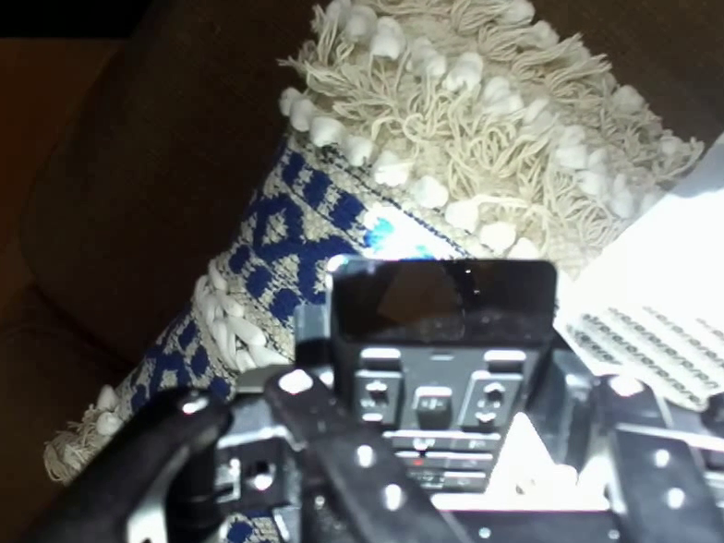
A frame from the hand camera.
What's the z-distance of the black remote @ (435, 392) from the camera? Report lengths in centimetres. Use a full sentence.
The black remote @ (435, 392) lies at roughly 14.2 cm from the camera.
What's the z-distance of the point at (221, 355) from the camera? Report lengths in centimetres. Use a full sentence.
The point at (221, 355) lies at roughly 39.5 cm from the camera.
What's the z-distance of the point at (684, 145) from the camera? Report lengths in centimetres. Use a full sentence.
The point at (684, 145) lies at roughly 37.6 cm from the camera.
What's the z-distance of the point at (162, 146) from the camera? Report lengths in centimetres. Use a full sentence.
The point at (162, 146) lies at roughly 46.7 cm from the camera.
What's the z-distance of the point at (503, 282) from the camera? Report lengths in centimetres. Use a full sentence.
The point at (503, 282) lies at roughly 14.1 cm from the camera.
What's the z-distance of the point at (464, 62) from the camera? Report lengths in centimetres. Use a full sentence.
The point at (464, 62) lies at roughly 32.9 cm from the camera.
